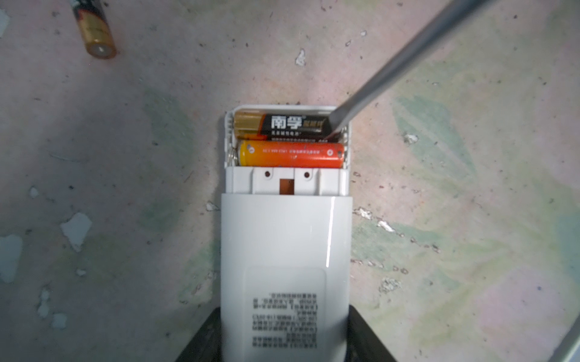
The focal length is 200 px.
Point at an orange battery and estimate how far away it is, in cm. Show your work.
Pixel: (258, 154)
Endpoints: (238, 153), (344, 156)
Apparent size = sqrt((344 - 238)^2 + (156 - 153)^2) = 106 px
Physical size ≈ 4.3 cm
Distance = focal length * physical size / apparent size = 200 * 4.3 / 106 = 8.1 cm
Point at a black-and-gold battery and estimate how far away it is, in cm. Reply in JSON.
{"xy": [95, 34], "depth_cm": 8.5}
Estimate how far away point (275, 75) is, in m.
0.095
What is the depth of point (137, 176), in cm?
9.5
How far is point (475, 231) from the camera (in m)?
0.100
